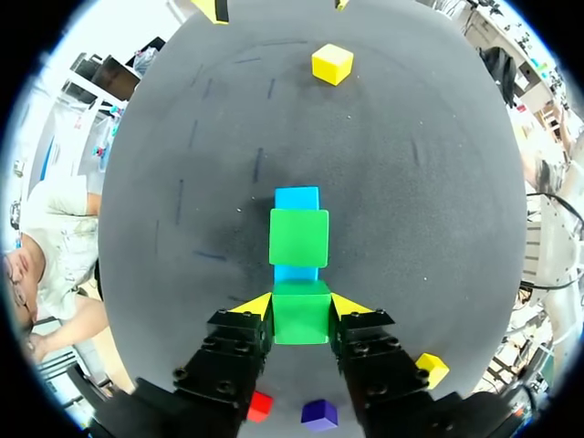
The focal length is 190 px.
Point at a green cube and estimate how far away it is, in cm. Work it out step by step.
Position in the image: (298, 232)
Edge pixels: (269, 237), (327, 238)
Size in pixels = sqrt((327 - 269)^2 + (238 - 237)^2) = 58 px
True size ≈ 3.0 cm
Distance from the camera = focal length * true size / size in pixels = 190 * 3.0 / 58 = 9.8 cm
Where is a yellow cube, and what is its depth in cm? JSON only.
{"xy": [331, 59], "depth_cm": 12.8}
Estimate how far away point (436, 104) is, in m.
0.15
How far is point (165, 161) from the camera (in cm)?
17.3
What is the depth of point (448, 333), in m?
0.14
